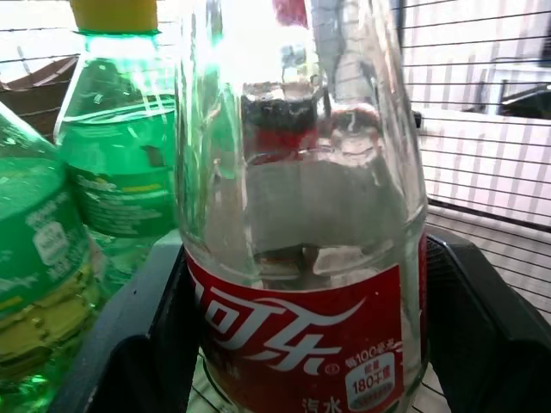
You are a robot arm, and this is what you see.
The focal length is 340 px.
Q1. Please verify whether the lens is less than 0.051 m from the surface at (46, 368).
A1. nope

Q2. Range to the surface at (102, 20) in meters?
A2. 0.106

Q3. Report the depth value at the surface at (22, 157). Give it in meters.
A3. 0.104

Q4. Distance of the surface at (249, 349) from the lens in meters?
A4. 0.065

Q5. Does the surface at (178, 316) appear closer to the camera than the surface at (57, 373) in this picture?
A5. yep

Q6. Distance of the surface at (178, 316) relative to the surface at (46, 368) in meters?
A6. 0.093

